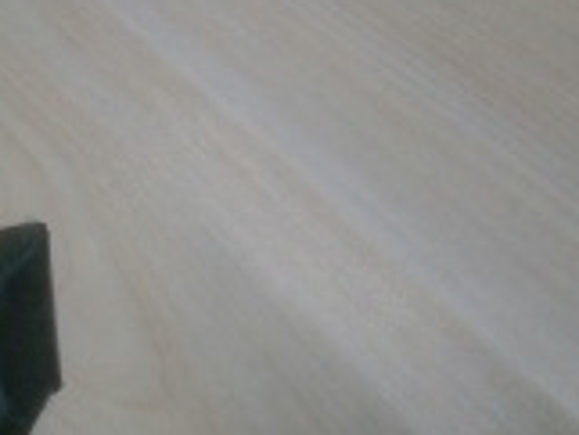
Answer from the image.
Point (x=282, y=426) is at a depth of 132 millimeters.
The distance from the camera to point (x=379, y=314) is 140 millimeters.
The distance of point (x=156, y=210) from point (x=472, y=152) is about 63 millimeters.
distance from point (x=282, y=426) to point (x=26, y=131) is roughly 85 millimeters
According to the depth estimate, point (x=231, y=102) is 166 millimeters from the camera.
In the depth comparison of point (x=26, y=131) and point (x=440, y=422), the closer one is point (x=440, y=422).
